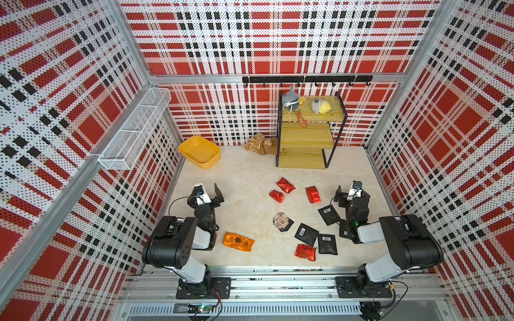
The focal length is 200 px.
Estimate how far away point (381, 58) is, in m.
0.873
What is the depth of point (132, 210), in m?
0.816
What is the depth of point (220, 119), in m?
1.143
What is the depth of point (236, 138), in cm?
126.9
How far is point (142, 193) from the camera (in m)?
0.890
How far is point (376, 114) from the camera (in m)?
1.105
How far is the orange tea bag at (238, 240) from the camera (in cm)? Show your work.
Physical size ≈ 13.7 cm
Edges: (223, 236), (252, 245)
Size in the image = √((252 - 223)² + (245 - 236)²) = 30 px
Distance from the camera = focal length · physical size / size in the image = 200 · 13.7 / 30 = 91.3 cm
